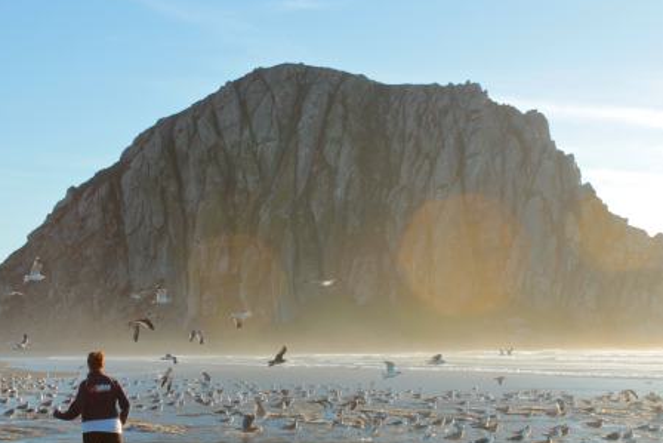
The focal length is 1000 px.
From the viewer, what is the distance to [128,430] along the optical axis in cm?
2667

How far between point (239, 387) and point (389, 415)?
16.6m

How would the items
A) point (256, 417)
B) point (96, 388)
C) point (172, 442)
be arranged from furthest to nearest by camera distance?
point (256, 417), point (172, 442), point (96, 388)

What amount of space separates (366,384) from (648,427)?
2523cm

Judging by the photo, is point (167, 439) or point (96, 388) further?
point (167, 439)

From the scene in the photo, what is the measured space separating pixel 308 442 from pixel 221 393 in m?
14.6

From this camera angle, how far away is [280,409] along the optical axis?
32963 mm

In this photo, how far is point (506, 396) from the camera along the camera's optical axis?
38.6m

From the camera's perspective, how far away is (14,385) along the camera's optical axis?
47.6 metres

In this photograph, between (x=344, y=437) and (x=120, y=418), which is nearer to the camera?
(x=120, y=418)

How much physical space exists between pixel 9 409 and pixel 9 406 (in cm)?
392

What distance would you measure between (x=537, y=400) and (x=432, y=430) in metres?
12.5

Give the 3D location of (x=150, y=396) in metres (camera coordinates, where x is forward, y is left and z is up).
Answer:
(39.06, 7.13, -6.87)

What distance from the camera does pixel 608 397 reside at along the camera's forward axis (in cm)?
3851

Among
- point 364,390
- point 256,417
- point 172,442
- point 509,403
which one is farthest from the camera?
point 364,390

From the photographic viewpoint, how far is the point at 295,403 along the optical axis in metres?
36.2

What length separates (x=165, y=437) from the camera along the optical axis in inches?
998

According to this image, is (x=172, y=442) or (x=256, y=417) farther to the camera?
(x=256, y=417)

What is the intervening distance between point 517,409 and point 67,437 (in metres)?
15.3

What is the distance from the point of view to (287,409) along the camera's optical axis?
32872 millimetres

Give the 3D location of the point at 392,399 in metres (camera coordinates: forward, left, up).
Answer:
(36.98, -2.28, -6.61)

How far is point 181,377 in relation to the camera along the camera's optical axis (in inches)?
2284

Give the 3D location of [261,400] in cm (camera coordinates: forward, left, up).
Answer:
(3399, 241, -613)
